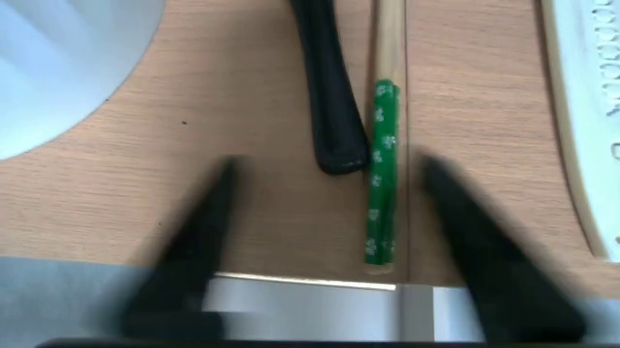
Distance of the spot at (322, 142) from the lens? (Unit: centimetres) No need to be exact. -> 13 centimetres or so.
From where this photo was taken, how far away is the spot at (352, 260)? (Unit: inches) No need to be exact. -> About 5 inches from the camera.
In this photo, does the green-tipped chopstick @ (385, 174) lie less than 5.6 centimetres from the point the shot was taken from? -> nope
